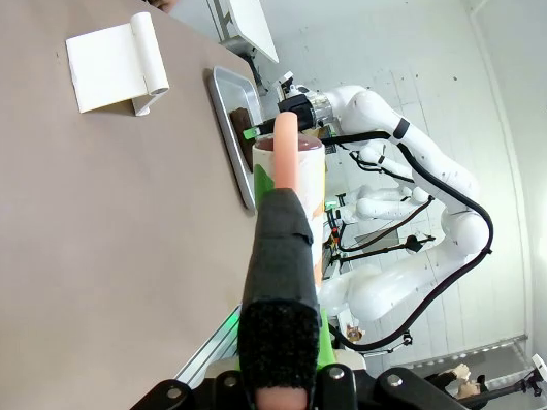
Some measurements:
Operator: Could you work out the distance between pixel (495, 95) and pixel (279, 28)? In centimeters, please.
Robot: about 239.0 centimeters
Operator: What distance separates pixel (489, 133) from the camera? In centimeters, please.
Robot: about 343.7 centimeters
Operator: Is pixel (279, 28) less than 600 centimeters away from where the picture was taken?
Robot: yes
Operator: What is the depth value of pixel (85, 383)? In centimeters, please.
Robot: about 30.4 centimeters
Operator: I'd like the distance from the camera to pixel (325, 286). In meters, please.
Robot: about 1.067 meters
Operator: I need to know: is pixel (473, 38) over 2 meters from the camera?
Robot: yes
